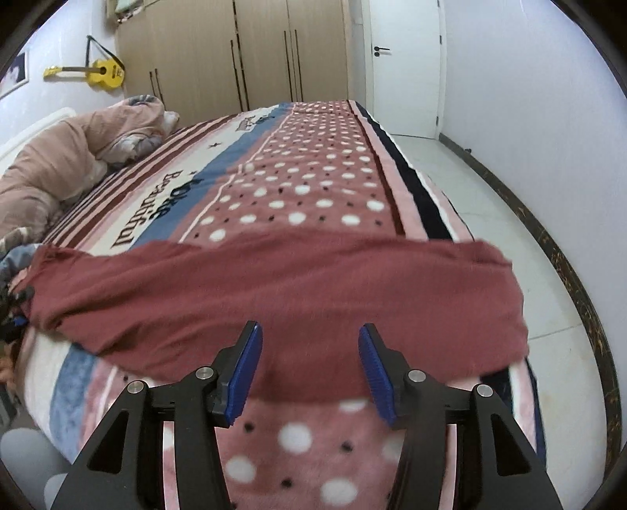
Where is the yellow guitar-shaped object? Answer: It is by the wall at the upper left, next to the wardrobe.
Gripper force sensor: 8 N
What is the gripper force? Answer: 8 N
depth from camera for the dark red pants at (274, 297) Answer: 166 millimetres
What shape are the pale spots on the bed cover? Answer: They are round dots.
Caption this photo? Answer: A gripper with blue pads reaches toward a reddish garment laid out in a bedroom.
